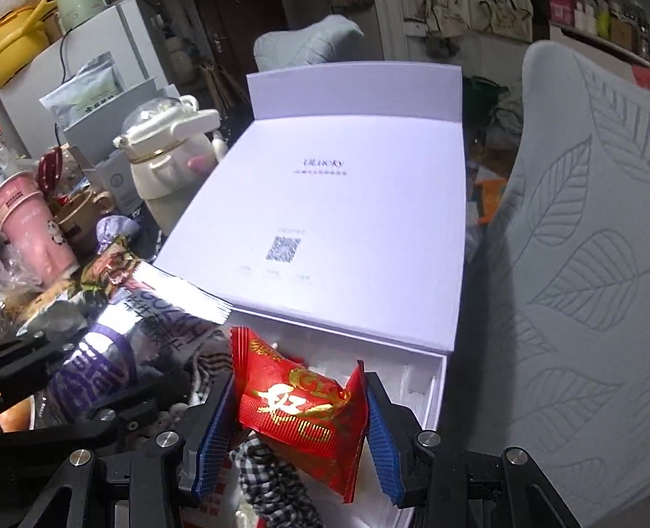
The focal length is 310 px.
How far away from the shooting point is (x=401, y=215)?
0.197m

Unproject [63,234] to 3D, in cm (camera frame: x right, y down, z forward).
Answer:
(-37.0, -5.5, 32.3)

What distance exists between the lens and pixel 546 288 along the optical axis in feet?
0.903

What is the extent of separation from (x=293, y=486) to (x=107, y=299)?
27.3 cm

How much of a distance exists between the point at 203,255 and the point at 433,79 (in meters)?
0.253

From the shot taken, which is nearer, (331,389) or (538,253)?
(331,389)

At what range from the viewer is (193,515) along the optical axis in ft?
0.381

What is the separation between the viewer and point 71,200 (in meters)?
0.379

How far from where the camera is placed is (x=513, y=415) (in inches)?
11.50

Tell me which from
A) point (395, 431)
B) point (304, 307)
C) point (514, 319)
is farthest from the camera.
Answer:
point (514, 319)

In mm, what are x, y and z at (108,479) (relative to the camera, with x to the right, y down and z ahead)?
(-56, 55, 51)

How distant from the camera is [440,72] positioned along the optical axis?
230 millimetres

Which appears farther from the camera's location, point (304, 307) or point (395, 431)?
point (304, 307)

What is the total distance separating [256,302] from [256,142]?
7.23 inches

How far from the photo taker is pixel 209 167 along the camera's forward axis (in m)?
0.288

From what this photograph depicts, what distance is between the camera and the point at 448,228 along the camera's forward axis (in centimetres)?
18.4

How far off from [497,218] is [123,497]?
0.408m

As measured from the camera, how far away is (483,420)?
1.082 ft

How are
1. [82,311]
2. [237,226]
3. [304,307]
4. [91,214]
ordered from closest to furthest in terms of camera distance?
[304,307] → [237,226] → [82,311] → [91,214]

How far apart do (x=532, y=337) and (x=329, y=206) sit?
27.2 cm

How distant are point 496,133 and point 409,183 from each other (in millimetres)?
1667

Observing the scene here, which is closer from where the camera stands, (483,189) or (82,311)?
(82,311)

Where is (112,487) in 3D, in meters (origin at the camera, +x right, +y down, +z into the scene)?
(-0.055, 0.057, 0.050)
